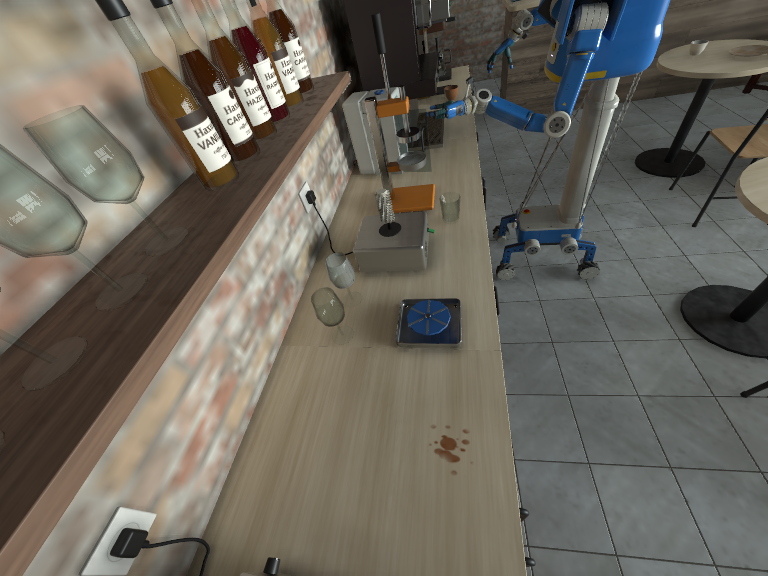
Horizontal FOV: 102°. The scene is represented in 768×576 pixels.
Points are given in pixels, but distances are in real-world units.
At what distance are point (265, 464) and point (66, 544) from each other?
34.7 cm

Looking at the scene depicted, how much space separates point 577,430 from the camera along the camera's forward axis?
1.446 metres

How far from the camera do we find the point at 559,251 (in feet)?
7.195

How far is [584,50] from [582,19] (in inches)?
3.62

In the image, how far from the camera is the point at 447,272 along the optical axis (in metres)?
1.039

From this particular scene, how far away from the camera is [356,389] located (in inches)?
32.42

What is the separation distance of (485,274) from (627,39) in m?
1.082

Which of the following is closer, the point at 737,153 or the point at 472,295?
the point at 472,295

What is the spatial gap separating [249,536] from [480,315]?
0.754m

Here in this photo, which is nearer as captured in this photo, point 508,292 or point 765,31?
point 508,292

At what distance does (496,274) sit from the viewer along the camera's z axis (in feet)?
6.889

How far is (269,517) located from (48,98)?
32.32 inches

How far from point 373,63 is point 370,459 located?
1.563 meters

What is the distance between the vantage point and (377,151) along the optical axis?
3.954 feet

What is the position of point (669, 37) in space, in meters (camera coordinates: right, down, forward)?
(2.751, -2.414, 3.006)

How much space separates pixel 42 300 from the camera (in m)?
0.424

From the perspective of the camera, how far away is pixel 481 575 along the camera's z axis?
1.785ft

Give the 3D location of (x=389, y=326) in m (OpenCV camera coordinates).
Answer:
(0.017, 0.116, 0.939)

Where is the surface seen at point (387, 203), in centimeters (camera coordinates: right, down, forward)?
(1.1, -26.4, 97.6)

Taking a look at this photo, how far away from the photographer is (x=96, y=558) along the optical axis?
47.1 centimetres

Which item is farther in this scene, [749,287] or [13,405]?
[749,287]

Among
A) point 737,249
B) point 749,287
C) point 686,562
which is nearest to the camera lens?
point 686,562

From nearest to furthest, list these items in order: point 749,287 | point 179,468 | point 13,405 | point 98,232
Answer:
point 13,405
point 98,232
point 179,468
point 749,287
